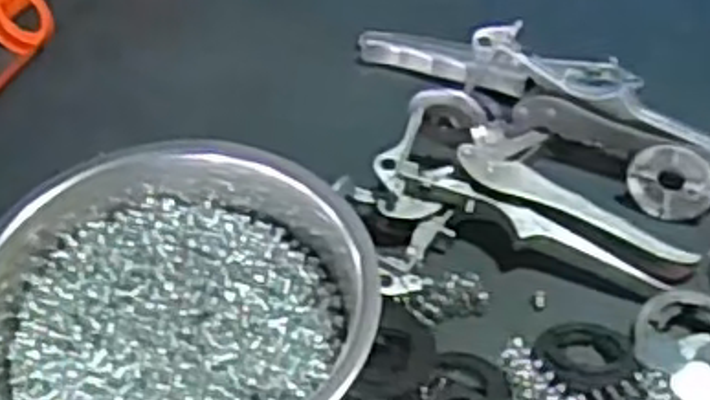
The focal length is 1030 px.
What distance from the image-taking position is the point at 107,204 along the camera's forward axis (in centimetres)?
52.7

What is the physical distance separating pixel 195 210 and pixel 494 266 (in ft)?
0.534

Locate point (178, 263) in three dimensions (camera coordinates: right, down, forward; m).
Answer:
(-0.089, 0.032, 0.517)

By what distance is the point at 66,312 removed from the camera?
0.494 metres

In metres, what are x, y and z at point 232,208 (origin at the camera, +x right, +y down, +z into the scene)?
(-0.064, 0.004, 0.534)

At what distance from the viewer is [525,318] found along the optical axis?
53.9 cm

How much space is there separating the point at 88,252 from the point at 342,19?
27.8cm

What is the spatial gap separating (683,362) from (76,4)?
47.3cm

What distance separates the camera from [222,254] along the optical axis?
0.520m

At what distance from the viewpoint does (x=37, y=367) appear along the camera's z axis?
47.3 centimetres

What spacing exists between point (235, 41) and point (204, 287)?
243mm

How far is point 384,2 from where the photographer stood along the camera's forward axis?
71.8 cm

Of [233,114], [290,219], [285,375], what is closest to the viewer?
[285,375]

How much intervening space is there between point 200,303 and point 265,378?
62 millimetres

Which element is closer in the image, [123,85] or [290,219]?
[290,219]

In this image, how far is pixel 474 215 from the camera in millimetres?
560

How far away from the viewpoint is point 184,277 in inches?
20.25

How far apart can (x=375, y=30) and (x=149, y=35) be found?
158 mm

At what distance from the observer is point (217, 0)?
733mm

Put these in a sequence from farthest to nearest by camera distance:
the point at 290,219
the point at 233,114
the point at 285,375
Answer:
the point at 233,114 → the point at 290,219 → the point at 285,375

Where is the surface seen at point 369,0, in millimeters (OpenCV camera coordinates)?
(10, -139, 720)

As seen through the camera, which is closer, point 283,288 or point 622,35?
point 283,288

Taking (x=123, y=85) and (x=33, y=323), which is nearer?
(x=33, y=323)
